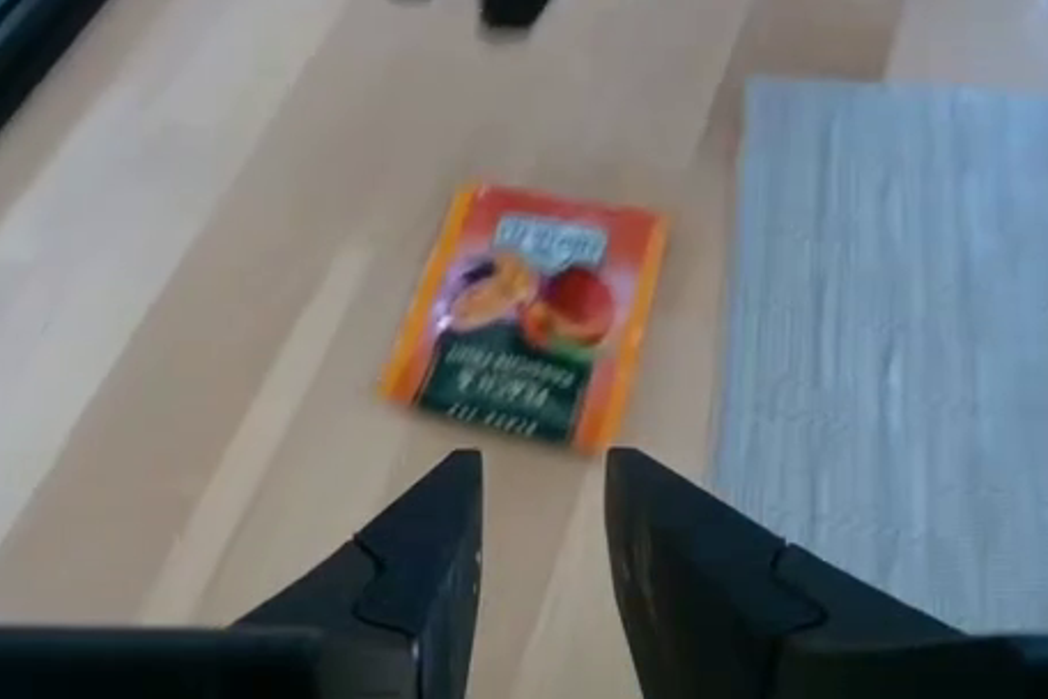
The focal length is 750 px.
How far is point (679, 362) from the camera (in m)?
0.20
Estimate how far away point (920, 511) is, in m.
0.17
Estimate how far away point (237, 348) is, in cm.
22.0
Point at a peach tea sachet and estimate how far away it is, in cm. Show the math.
Location: (532, 304)
Edge pixels: (420, 283), (641, 337)
Size in the image = √((641 − 420)² + (337 − 283)²) = 228 px
Physical size ≈ 6.6 cm
Depth = focal length × physical size / size in the image = 750 × 6.6 / 228 = 21.7 cm
